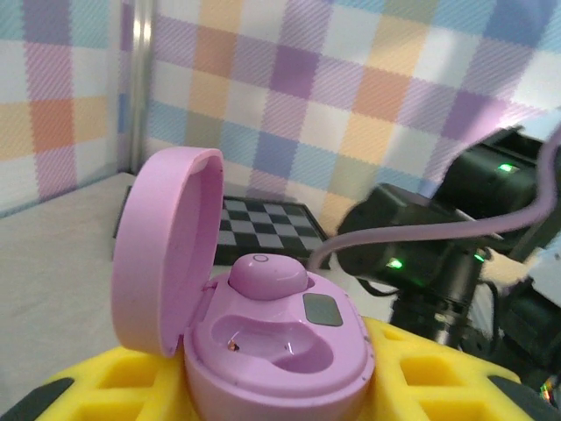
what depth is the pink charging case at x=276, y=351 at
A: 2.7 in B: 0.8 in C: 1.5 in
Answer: A
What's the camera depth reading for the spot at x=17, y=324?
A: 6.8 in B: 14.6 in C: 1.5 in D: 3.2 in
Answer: B
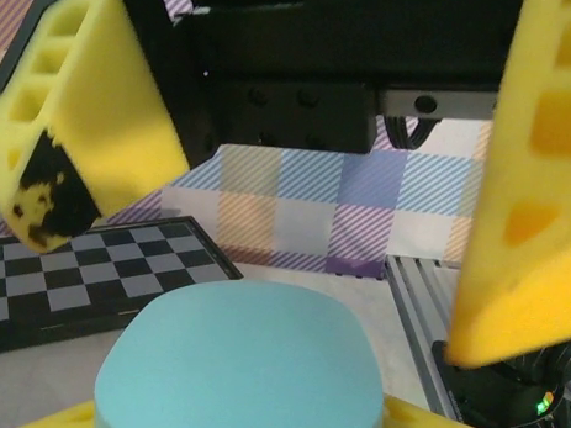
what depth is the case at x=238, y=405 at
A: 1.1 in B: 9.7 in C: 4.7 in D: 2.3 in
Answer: D
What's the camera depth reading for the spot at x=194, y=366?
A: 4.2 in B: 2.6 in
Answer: B
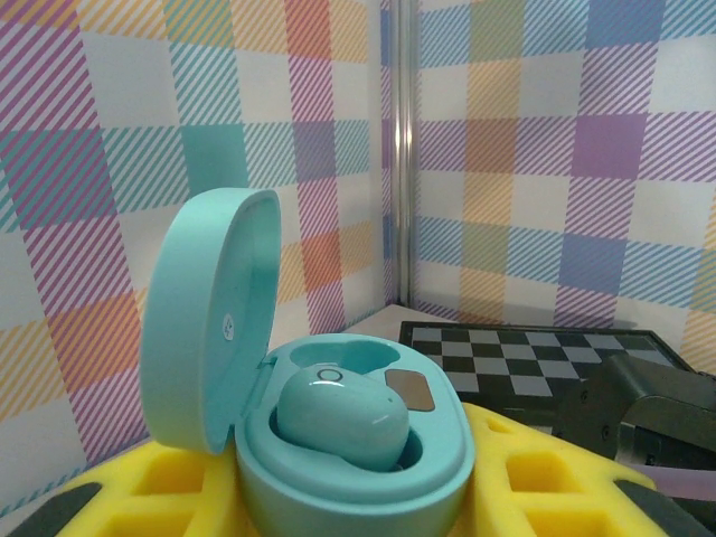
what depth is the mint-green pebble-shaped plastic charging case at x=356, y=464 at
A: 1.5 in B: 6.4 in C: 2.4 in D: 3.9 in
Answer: C
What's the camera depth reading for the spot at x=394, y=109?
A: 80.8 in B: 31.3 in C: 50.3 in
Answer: B
